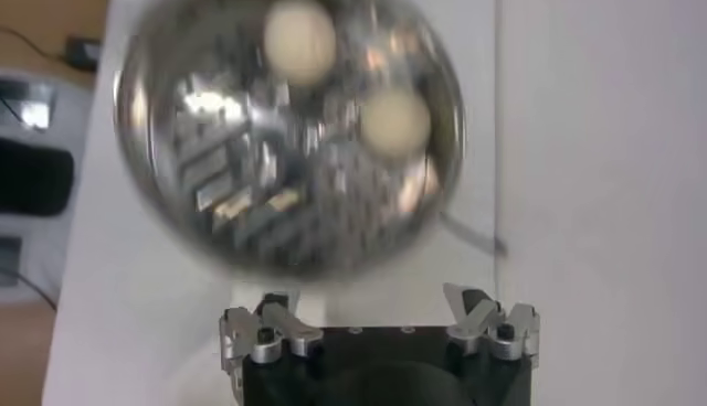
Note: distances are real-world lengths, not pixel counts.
[request] Can you estimate how far the spot at pixel x=180, y=320 is from the spot at pixel x=151, y=243? Answer in a sentence.
[reply] The direct distance between the spot at pixel x=151, y=243 and the spot at pixel x=180, y=320 works out to 4.1 in.
[request] Can you estimate how far the spot at pixel x=7, y=317 is from the spot at pixel x=675, y=364? Answer in a sentence.
[reply] The direct distance between the spot at pixel x=675, y=364 and the spot at pixel x=7, y=317 works out to 61.8 in.
[request] Can you estimate how far the spot at pixel x=208, y=267 is from the spot at pixel x=561, y=50? Answer in a sentence.
[reply] The direct distance between the spot at pixel x=561, y=50 and the spot at pixel x=208, y=267 works out to 27.3 in.
[request] Give me the depth of the spot at pixel x=561, y=50. Answer in a sentence.
[reply] Along the camera's viewing axis, the spot at pixel x=561, y=50 is 25.6 in out.
[request] Of the spot at pixel x=7, y=317 and the spot at pixel x=675, y=364, which sits deeper in the scene? Answer in a sentence.
[reply] In terms of distance to the camera, between the spot at pixel x=7, y=317 and the spot at pixel x=675, y=364 the larger belongs to the spot at pixel x=7, y=317.
